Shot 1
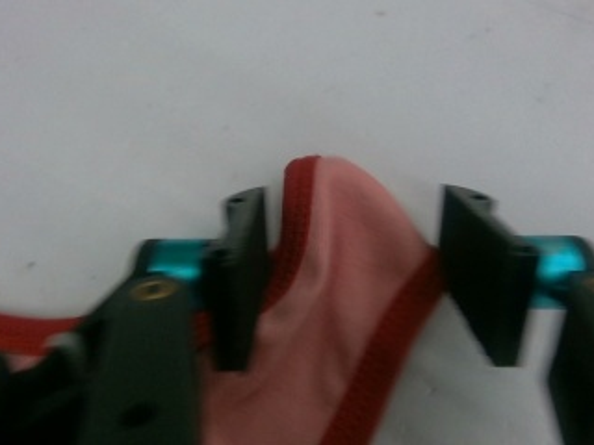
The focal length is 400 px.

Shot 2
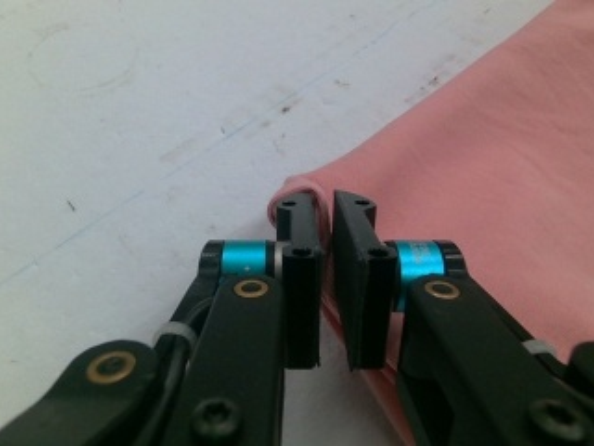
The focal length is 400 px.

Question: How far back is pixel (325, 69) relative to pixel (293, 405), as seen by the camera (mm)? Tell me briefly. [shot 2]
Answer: 80 mm, approximately.

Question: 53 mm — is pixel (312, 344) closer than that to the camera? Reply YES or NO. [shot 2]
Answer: NO.

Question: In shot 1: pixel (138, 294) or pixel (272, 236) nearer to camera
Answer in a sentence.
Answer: Pixel (138, 294) is closer to the camera.

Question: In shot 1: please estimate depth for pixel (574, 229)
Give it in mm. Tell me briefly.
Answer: Close to 107 mm.

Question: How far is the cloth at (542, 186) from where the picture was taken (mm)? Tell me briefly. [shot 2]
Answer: Estimated at 153 mm.

